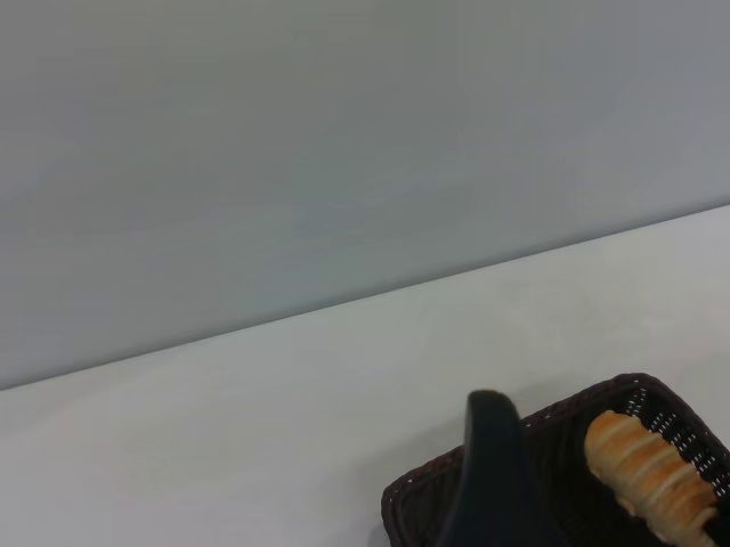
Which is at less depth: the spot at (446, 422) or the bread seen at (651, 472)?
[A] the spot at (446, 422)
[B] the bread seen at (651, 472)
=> [B] the bread seen at (651, 472)
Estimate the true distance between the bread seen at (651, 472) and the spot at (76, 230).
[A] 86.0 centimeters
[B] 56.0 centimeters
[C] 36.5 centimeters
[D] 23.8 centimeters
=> [B] 56.0 centimeters
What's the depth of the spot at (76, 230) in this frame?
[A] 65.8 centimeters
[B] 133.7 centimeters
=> [A] 65.8 centimeters
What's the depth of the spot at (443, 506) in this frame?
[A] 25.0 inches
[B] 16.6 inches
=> [A] 25.0 inches
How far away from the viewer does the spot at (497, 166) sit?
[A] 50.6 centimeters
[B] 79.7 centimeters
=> [B] 79.7 centimeters
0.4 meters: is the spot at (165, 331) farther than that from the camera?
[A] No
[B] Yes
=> [B] Yes
